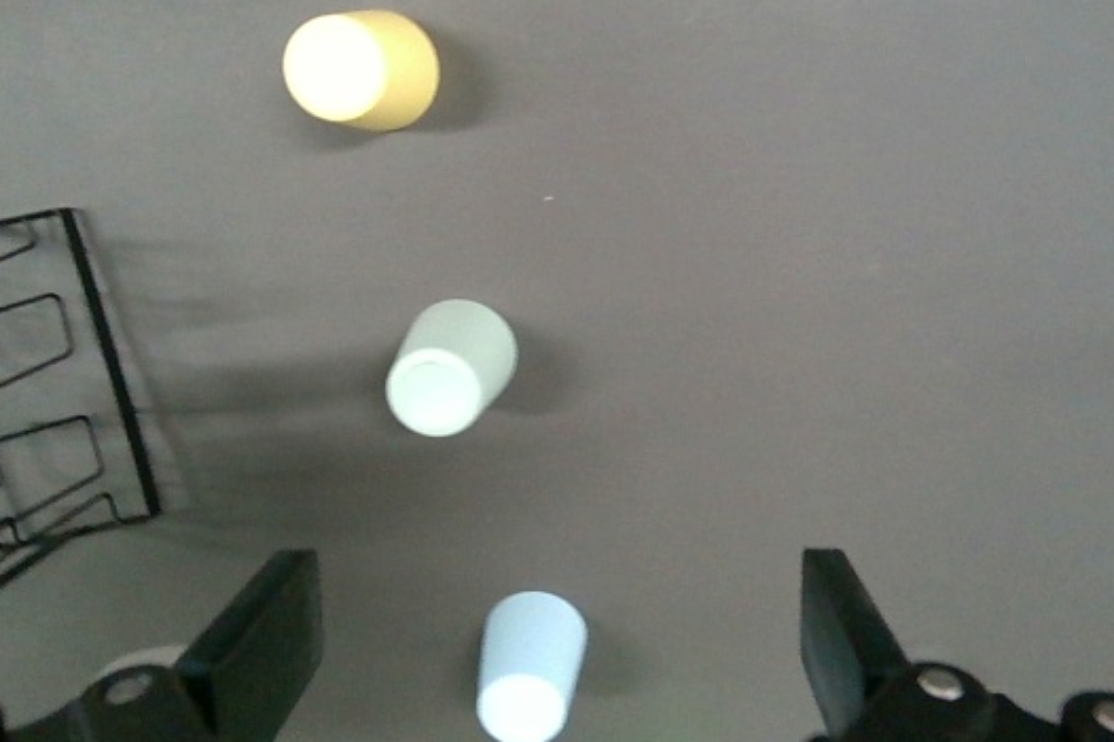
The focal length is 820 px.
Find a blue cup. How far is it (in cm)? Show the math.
Pixel: (532, 670)
Edges: (479, 660), (579, 680)
Size in the image = √((579 - 479)² + (680 - 660)²) = 102 px
True size ≈ 7.1 cm
Depth = focal length × true size / size in the image = 820 × 7.1 / 102 = 57.1 cm
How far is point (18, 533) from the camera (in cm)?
60.9
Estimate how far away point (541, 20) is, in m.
0.517
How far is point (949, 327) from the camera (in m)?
0.559
